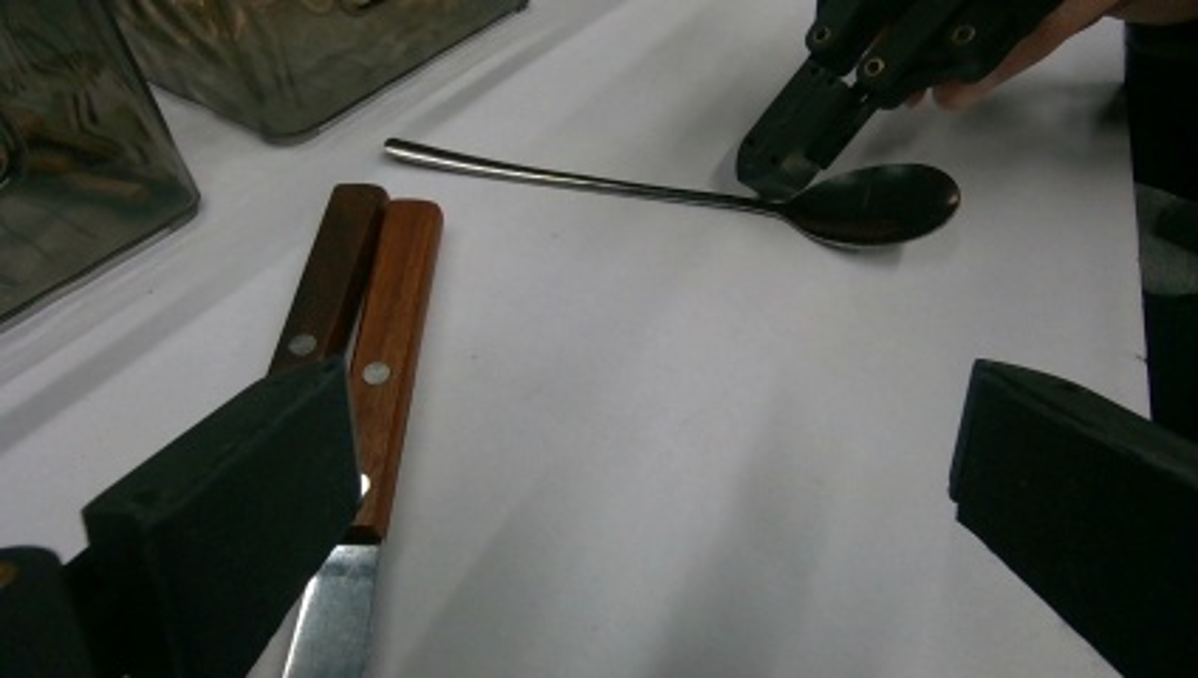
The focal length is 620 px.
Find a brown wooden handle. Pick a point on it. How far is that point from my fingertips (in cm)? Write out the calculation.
Where the fingertips would meet: at (651, 379), depth: about 11.4 cm
Brown wooden handle: at (326, 303), depth: about 15.1 cm
Ahead = object depth - fingertip depth = 15.1 - 11.4 = 3.7 cm
Right of the fingertips: about -7.7 cm
Down from the fingertips: about -1.6 cm
Straight-line distance = sqrt(ahead^2 + right^2 + down^2) = sqrt(3.7^2 + (-7.7)^2 + (-1.6)^2) = 8.7 cm
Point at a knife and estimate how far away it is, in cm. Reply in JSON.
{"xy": [331, 642], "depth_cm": 11.2}
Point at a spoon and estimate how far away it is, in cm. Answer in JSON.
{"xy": [880, 204], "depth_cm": 19.2}
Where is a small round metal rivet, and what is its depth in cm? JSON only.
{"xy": [377, 374], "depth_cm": 14.1}
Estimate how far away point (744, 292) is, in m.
0.184
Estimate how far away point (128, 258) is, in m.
0.166
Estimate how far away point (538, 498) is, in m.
0.137
